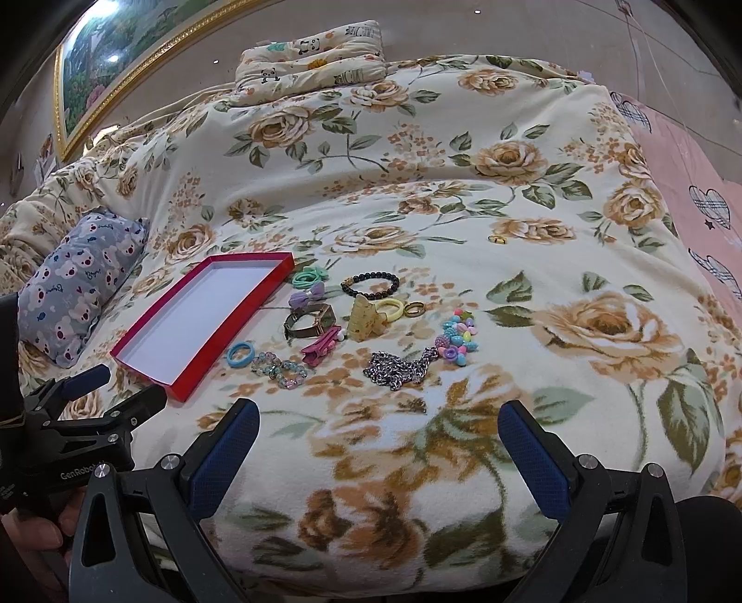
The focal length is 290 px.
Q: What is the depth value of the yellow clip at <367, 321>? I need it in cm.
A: 28
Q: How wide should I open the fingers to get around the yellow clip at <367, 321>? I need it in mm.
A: 36
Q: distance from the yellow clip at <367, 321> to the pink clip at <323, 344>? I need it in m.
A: 0.05
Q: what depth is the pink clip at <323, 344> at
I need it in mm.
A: 277
